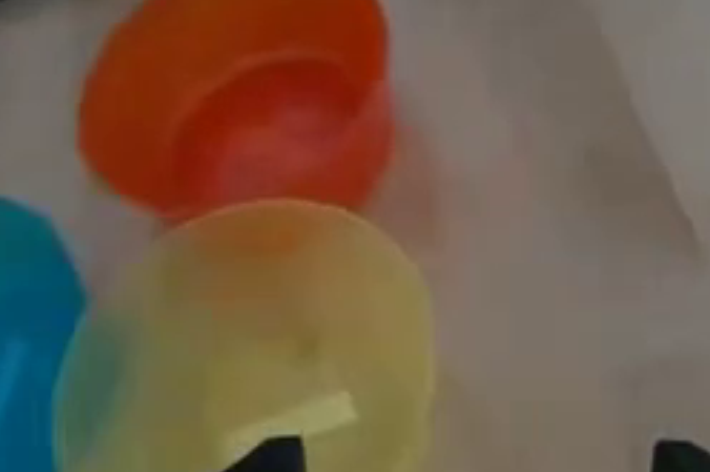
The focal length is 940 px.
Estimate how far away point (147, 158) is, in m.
0.37
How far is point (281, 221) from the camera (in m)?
0.30
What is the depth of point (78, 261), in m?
0.38
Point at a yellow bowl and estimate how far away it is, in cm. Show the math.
Location: (250, 367)
Edge pixels: (71, 345), (429, 410)
Size in the image = √((429 - 71)² + (410 - 345)²) = 364 px
True size ≈ 12.0 cm
Distance = focal length × true size / size in the image = 940 × 12.0 / 364 = 31.0 cm
